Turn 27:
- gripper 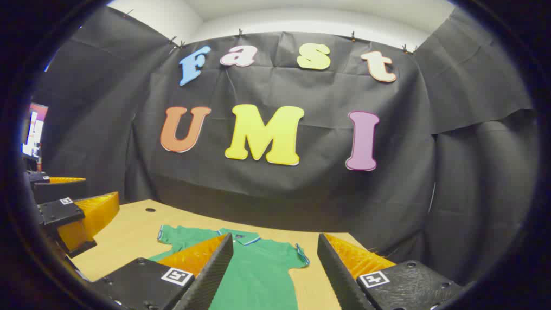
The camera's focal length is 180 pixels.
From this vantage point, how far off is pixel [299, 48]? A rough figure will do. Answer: 36 inches, roughly.
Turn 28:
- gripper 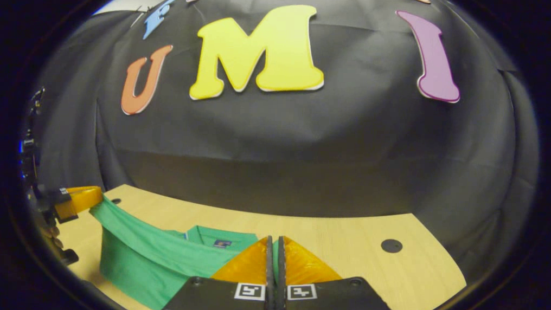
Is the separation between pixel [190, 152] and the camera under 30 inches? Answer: yes
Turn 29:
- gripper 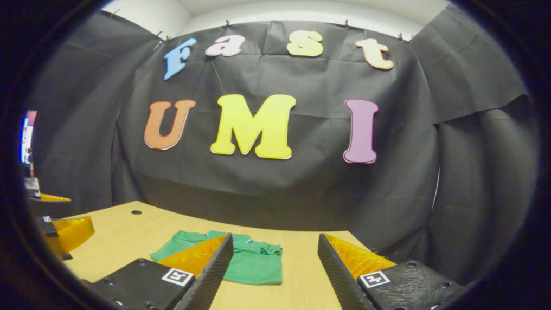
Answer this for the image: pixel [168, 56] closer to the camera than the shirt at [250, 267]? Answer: no
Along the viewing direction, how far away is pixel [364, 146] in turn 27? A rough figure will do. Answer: The camera is 28 inches from pixel [364, 146] in turn 27.
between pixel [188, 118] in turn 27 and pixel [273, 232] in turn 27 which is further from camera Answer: Pixel [188, 118] in turn 27 sits farther back.
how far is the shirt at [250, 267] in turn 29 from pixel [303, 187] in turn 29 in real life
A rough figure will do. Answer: Close to 16 inches.
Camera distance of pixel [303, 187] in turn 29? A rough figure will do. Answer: I'd say 26 inches.
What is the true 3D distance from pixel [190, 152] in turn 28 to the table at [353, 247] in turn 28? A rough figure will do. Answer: About 19 inches apart.
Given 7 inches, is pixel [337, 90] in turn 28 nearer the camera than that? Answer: no
